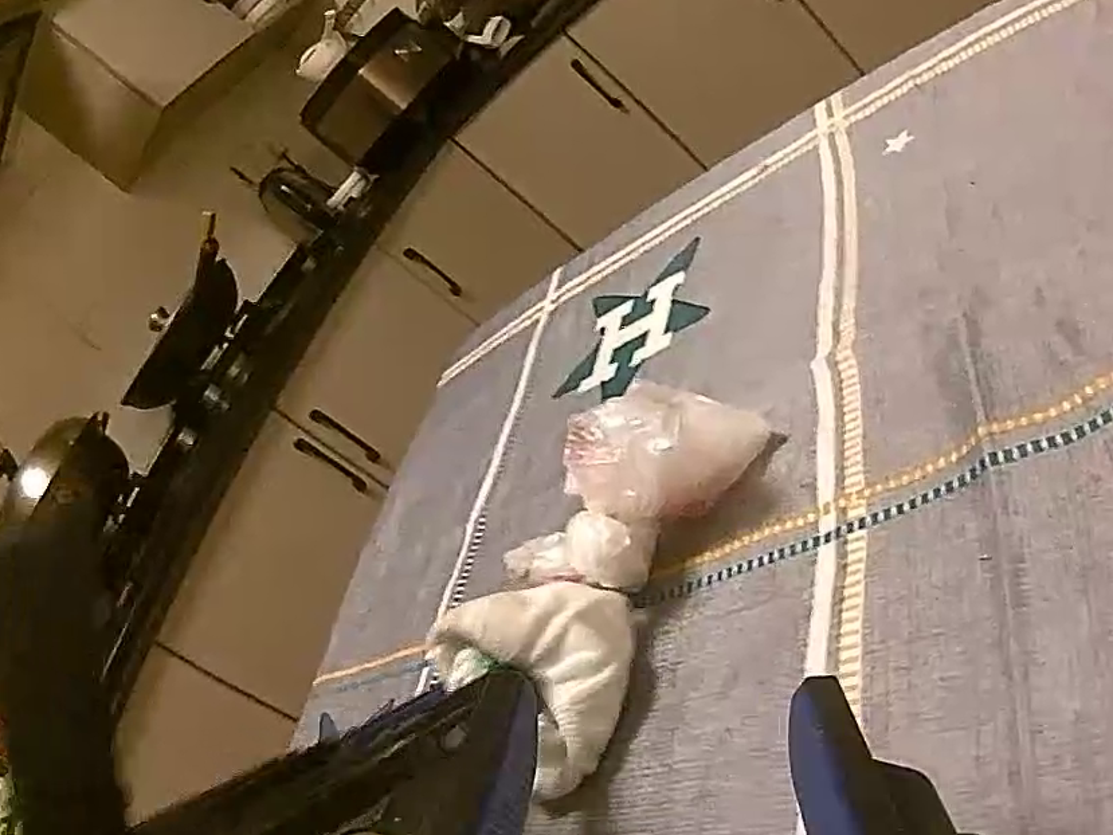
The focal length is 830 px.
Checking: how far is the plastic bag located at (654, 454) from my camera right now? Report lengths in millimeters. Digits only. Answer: 252
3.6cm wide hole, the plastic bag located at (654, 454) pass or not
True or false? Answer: false
